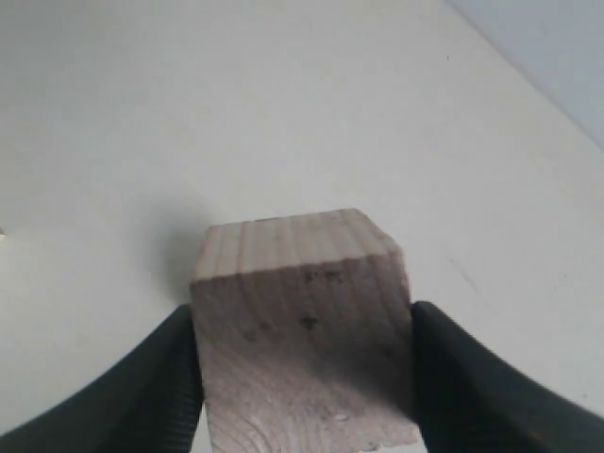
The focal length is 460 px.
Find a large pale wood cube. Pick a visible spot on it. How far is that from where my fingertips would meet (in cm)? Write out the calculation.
Where the fingertips would meet: pixel (306, 339), depth ≈ 12.0 cm
Large pale wood cube: pixel (303, 313), depth ≈ 10.2 cm
Ahead = object depth − fingertip depth = 10.2 − 12.0 = -1.8 cm
Right of the fingertips ≈ -0.1 cm
Down from the fingertips ≈ -1.1 cm
Straight-line distance = √(ahead² + right² + down²) = √((-1.8)² + (-0.1)² + (-1.1)²) = 2.1 cm
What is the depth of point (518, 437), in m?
0.066
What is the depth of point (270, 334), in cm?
10.1
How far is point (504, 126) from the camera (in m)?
0.347
